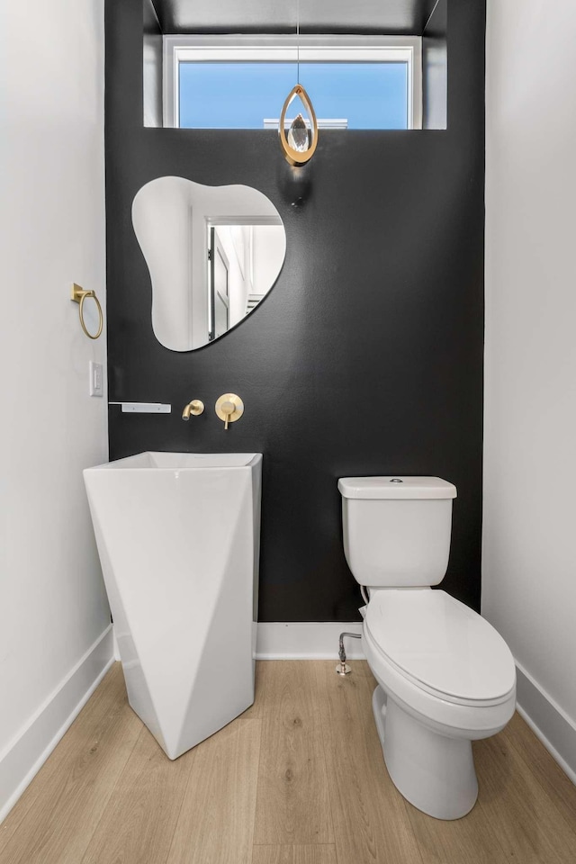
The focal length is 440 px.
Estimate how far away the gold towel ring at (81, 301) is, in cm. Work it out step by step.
Opposite edges: (76, 283), (96, 339)
Physical size ≈ 19.1 cm
Size in the image = √((96 − 76)² + (339 − 283)²) = 59 px
Depth = focal length × physical size ÷ size in the image = 440 × 19.1 ÷ 59 = 142.4 cm
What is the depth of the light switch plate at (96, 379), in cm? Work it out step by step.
Opposite edges: (95, 362), (96, 397)
Physical size ≈ 12.6 cm
Size in the image = √((96 − 95)² + (397 − 362)²) = 35 px
Depth = focal length × physical size ÷ size in the image = 440 × 12.6 ÷ 35 = 158.4 cm
